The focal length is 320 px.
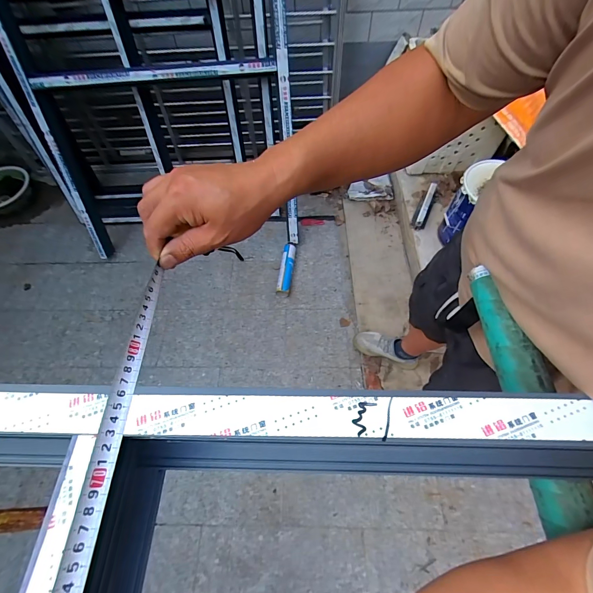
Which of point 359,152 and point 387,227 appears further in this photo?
point 387,227

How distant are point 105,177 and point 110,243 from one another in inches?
24.42

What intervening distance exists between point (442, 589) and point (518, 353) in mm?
248

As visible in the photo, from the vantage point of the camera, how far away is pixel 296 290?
5.295ft

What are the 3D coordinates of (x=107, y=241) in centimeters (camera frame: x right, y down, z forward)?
(-109.0, -31.9, 181.6)

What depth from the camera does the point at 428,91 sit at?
319 millimetres

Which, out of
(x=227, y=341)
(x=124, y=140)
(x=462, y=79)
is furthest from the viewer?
(x=124, y=140)

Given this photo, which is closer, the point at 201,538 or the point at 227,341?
the point at 201,538

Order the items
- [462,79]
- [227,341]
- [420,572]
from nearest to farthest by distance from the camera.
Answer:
[462,79] < [420,572] < [227,341]

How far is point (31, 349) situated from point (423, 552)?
75.59 inches

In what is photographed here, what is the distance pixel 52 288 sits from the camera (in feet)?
5.701

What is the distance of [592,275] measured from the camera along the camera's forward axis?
240 millimetres

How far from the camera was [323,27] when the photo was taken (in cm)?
174.3

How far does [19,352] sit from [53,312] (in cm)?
23.5

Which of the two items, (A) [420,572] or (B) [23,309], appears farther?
(B) [23,309]

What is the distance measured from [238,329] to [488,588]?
1.368 metres

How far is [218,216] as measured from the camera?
300mm

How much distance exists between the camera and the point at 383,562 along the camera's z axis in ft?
3.596

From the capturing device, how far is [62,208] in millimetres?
2055

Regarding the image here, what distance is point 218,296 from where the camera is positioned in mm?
1613

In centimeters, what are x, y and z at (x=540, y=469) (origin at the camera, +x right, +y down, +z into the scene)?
(22.6, 16.0, 29.2)

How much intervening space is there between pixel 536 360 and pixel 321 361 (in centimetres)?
110.5

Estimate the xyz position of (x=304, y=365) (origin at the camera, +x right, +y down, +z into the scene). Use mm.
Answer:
(35, 313, 1422)
